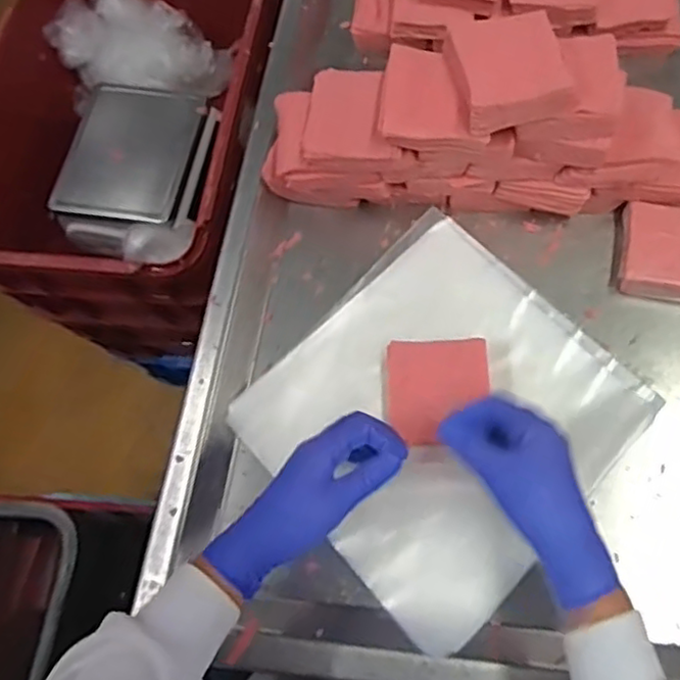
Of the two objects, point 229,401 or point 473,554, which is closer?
point 473,554

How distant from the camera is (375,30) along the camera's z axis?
722mm

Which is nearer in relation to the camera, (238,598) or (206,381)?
(238,598)

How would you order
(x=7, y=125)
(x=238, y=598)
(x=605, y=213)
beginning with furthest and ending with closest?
(x=7, y=125), (x=605, y=213), (x=238, y=598)

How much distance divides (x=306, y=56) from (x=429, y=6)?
161mm

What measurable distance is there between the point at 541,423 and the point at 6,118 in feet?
3.367

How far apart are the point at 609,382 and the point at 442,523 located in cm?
19.6

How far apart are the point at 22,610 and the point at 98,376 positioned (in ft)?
2.586

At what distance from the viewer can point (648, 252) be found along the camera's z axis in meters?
0.582

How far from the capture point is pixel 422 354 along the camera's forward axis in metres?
0.609

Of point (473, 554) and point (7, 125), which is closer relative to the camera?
point (473, 554)

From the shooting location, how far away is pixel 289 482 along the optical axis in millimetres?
534

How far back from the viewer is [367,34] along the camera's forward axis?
72.1 centimetres

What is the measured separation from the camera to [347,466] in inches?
21.00

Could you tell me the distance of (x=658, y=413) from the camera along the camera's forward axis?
0.583 meters

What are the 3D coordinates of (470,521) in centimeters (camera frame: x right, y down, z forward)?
(11.4, 15.0, 58.5)

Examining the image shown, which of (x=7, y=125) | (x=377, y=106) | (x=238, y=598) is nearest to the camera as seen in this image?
(x=238, y=598)

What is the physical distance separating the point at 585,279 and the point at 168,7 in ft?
2.605

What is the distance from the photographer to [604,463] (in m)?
0.585

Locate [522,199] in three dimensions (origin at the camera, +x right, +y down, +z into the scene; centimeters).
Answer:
(18.3, -14.1, 63.3)

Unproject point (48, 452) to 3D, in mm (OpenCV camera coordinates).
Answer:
(-635, 234, 1668)

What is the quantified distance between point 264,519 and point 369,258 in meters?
0.277

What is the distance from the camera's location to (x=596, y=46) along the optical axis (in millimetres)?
524
